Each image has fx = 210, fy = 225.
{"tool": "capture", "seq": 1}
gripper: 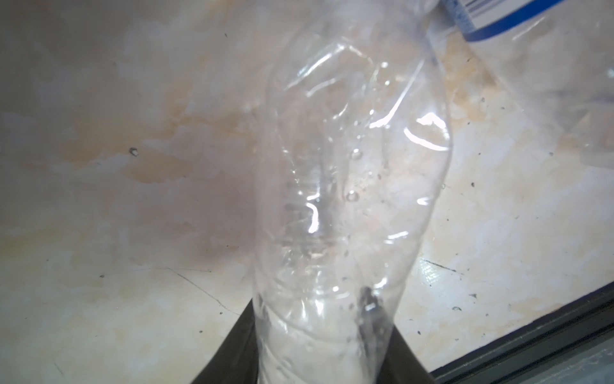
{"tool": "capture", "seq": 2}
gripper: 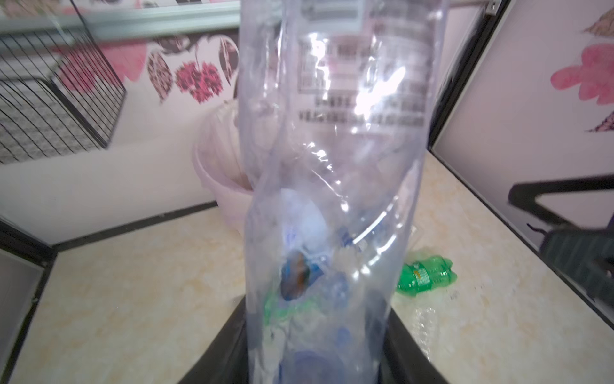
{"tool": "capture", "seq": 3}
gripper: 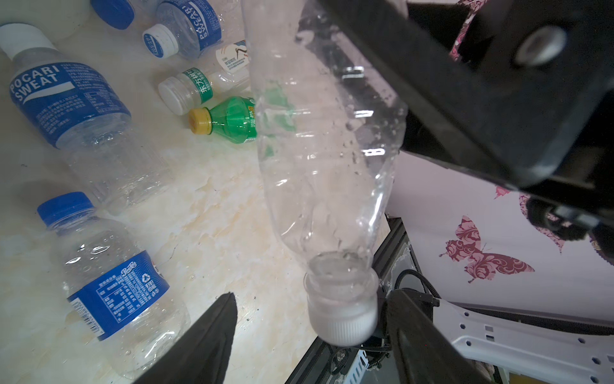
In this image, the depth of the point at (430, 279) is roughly 66.6 cm.
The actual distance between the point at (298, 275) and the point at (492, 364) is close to 28.4 cm.
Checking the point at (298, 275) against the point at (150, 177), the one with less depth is the point at (150, 177).
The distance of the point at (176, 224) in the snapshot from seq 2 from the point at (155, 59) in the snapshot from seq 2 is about 37.1 cm.
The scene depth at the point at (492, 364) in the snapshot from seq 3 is 28.4 cm.
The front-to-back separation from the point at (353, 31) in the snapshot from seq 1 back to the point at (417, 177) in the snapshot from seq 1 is 2.5 cm.
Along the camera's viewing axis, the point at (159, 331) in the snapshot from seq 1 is 12.5 cm out.
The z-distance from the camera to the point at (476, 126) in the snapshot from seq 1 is 11.1 cm.
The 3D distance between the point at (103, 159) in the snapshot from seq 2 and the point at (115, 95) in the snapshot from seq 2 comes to 15.7 cm.
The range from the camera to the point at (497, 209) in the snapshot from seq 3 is 50.6 cm.
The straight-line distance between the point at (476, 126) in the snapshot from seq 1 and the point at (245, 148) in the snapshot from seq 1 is 11.7 cm.
